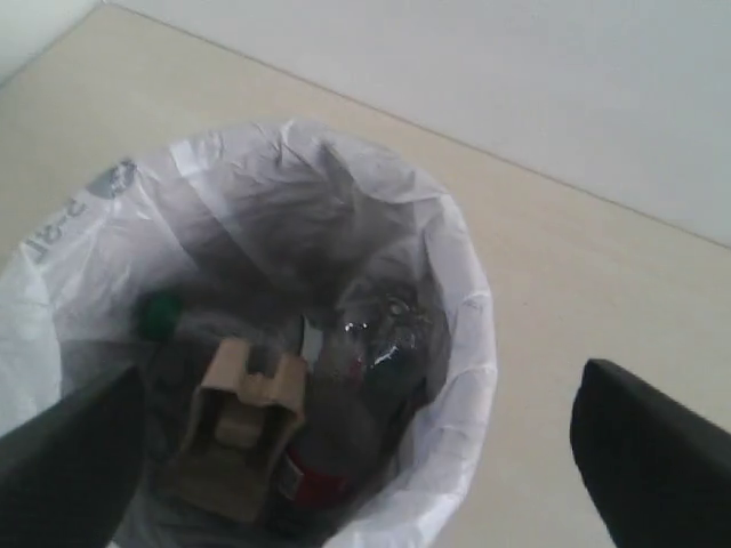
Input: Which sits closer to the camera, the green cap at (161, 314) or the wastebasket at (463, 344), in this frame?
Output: the wastebasket
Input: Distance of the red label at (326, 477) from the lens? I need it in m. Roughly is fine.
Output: roughly 0.35m
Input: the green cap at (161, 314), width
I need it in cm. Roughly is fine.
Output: roughly 3cm
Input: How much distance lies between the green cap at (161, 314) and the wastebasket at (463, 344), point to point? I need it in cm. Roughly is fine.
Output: roughly 23cm
